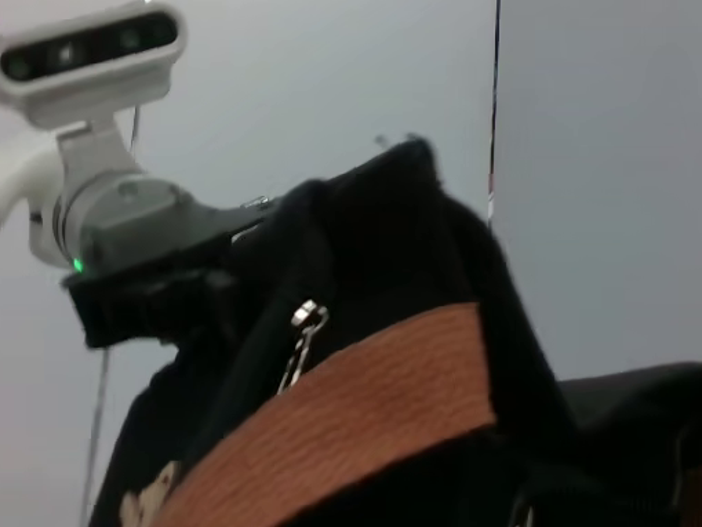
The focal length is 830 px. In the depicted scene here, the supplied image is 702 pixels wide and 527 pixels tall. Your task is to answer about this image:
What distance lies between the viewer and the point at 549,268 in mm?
898

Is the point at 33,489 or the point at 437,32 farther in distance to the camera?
the point at 437,32

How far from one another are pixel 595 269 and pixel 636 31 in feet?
0.782

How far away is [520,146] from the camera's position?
38.02 inches

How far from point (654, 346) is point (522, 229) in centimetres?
23.4

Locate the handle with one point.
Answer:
[356,420]

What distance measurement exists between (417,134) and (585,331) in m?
0.302

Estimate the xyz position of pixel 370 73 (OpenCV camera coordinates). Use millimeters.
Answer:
(22, -217, 950)

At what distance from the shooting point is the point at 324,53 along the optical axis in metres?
0.930

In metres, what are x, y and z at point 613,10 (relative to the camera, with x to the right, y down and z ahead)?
(0.268, -0.259, 0.849)

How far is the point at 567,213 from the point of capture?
2.892ft

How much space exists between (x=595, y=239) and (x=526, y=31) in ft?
0.933

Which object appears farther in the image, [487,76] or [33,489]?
[487,76]

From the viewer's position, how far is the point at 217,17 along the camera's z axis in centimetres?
88.3

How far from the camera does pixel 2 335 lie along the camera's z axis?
76.6cm

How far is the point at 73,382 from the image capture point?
790mm

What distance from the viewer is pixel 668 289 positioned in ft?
2.470

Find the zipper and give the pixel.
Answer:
(305,330)
